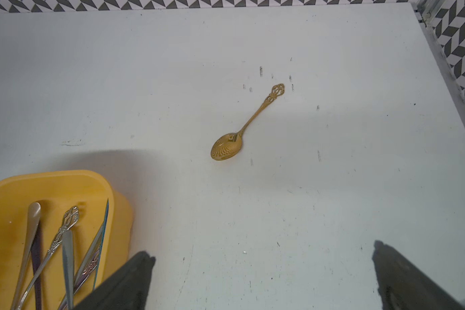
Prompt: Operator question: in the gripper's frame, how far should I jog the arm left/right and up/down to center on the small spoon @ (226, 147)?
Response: 3.3cm to the left / 8.1cm down

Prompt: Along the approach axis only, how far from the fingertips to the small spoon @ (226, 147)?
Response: 21.9cm

